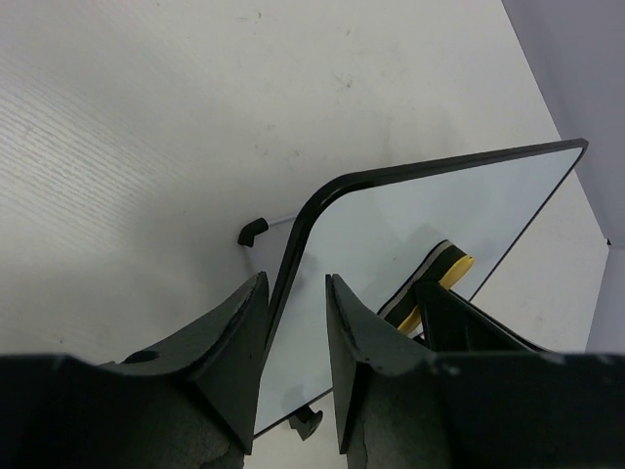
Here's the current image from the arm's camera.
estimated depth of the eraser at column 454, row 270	0.23 m
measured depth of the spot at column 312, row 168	0.31 m
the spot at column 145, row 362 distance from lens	0.07 m
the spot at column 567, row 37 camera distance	0.52 m
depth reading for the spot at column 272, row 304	0.16 m
